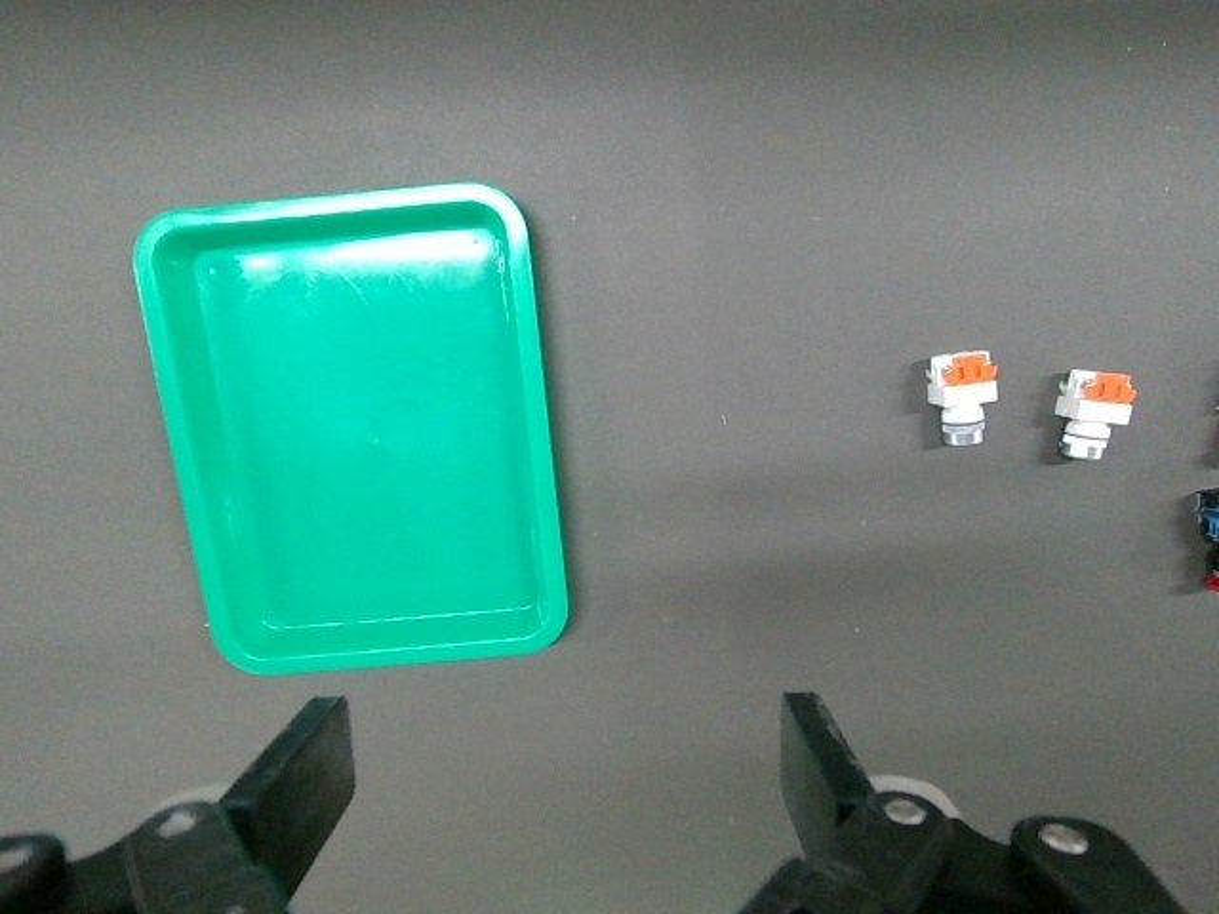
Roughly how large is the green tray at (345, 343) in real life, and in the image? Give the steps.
Real size ~ 33.2 cm
Edges: (325, 196), (376, 666)
Size in pixels = sqrt((376 - 325)**2 + (666 - 196)**2) = 473 px
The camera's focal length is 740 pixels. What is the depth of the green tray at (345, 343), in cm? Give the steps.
Depth = focal length * real size / size in pixels = 740 * 33.2 / 473 = 51.9 cm
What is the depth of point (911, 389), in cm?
53.3
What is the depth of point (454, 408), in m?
0.532
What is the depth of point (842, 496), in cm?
54.8
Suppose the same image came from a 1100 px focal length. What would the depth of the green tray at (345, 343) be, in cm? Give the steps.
Depth = focal length * real size / size in pixels = 1100 * 33.2 / 473 = 77.2 cm
